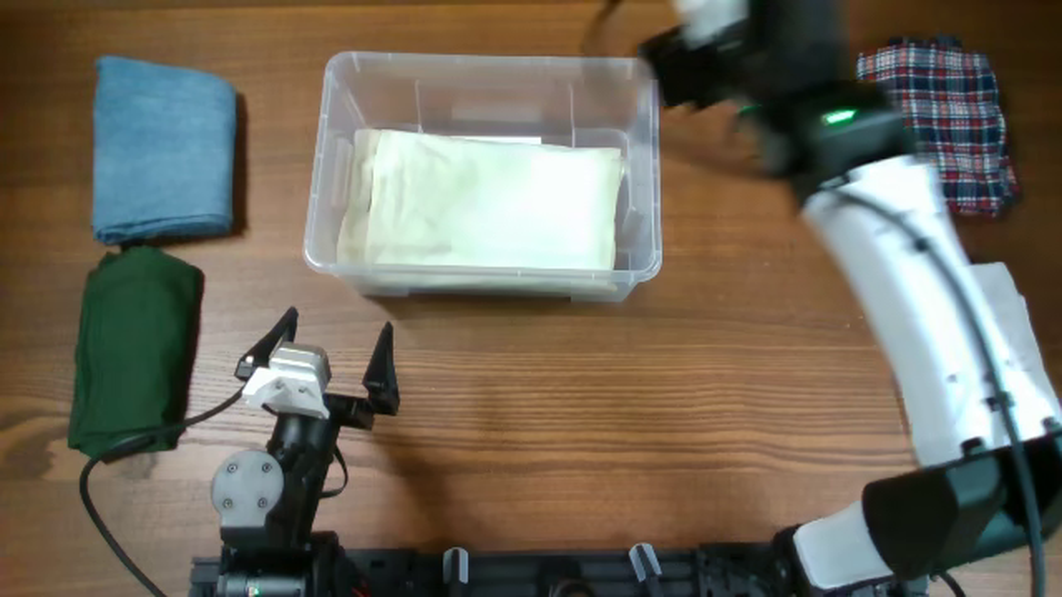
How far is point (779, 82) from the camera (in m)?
0.503
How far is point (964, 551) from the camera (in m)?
0.431
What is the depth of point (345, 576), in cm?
71.9
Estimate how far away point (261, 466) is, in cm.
59.2
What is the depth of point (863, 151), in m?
0.460
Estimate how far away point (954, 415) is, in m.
0.411
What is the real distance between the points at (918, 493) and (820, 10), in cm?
29.6
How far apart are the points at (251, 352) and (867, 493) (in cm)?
52.8
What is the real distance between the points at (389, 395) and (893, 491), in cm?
42.7
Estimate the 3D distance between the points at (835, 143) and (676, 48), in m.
0.191
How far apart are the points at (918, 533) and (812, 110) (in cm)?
25.9
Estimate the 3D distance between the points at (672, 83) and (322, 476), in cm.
46.2
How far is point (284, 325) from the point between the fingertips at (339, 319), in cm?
5.2
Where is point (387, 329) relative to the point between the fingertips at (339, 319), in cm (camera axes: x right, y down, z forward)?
5.0, 0.9, -1.5
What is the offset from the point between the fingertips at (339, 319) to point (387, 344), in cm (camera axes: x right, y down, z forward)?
5.1, 2.3, -1.7
